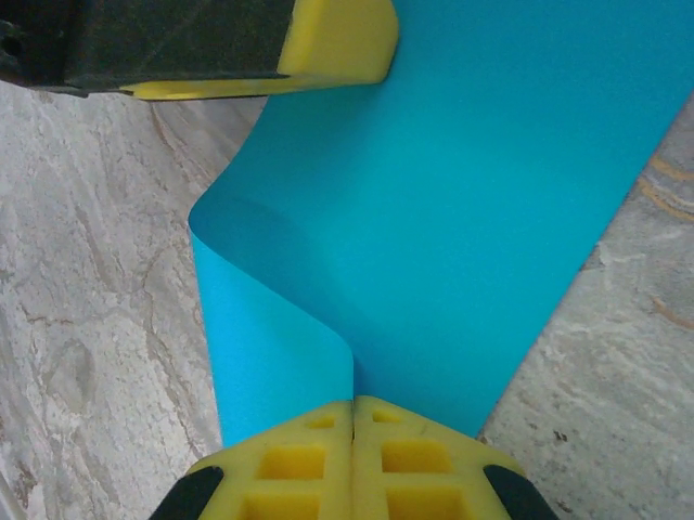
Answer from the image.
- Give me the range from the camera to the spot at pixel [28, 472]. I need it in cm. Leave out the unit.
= 18.6
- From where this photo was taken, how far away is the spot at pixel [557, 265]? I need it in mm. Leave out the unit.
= 87
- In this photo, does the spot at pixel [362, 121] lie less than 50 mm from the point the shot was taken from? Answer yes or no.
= No
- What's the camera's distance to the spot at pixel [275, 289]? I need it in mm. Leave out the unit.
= 121
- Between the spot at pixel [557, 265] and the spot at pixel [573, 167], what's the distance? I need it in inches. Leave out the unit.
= 0.8
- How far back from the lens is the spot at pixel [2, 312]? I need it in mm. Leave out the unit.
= 208
